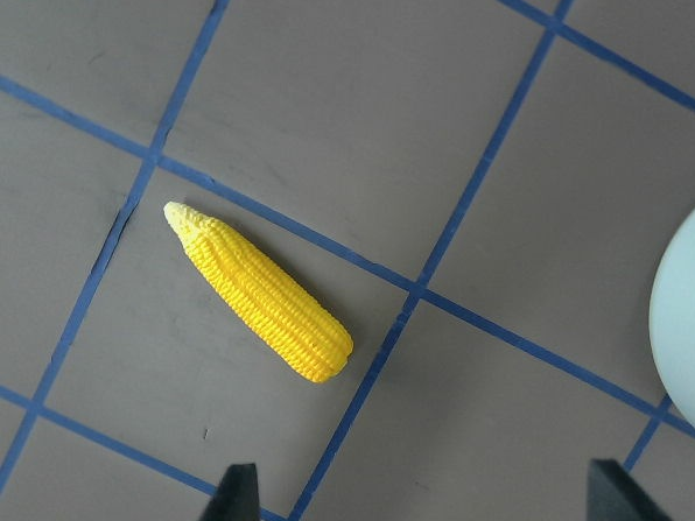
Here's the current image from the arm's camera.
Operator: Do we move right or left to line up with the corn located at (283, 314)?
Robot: left
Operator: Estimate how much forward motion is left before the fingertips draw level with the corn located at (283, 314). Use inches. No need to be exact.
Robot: 10 in
